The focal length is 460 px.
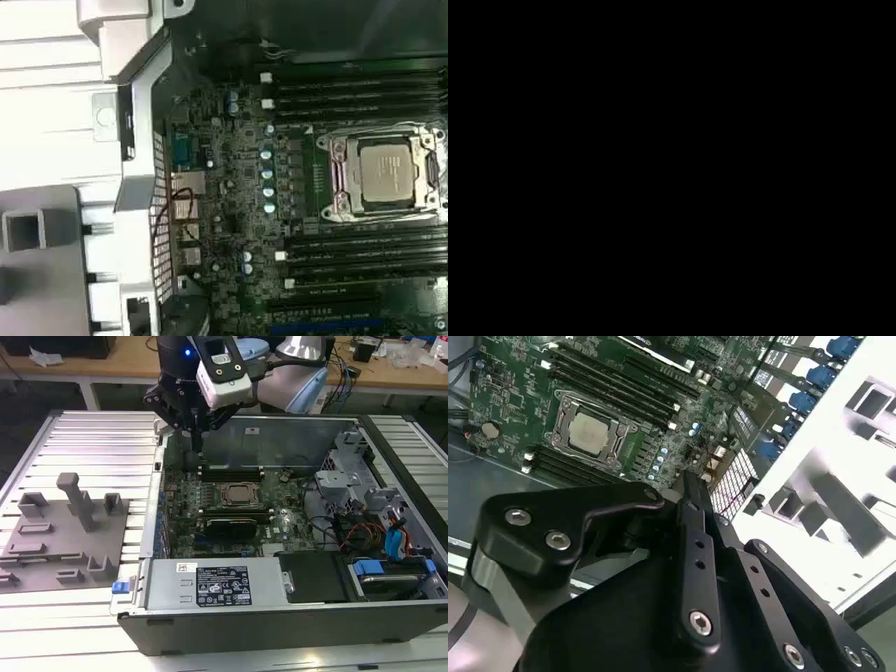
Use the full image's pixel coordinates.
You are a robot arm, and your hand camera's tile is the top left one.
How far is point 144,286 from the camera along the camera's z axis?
0.206m

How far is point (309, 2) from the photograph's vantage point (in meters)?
0.244

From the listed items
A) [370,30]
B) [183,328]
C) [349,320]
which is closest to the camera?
[183,328]

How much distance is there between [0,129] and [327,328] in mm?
309

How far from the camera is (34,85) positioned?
15.47 inches

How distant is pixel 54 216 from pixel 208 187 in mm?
119

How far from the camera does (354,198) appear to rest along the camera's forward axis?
1.120ft

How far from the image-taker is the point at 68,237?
372mm

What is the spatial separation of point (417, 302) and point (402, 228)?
0.059 m

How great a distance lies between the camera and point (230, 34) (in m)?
0.294

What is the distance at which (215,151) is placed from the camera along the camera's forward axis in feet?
1.179

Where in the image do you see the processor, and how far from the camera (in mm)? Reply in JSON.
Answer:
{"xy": [386, 171], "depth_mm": 339}

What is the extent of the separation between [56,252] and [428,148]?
30.6 cm

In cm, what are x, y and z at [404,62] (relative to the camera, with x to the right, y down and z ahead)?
(14.3, -8.4, 35.1)

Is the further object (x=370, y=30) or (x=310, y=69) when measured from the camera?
(x=310, y=69)

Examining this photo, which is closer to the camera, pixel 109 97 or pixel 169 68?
pixel 169 68

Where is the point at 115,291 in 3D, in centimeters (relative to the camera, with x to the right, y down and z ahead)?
(-8.7, 10.1, 37.3)

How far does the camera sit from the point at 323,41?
1.038 feet
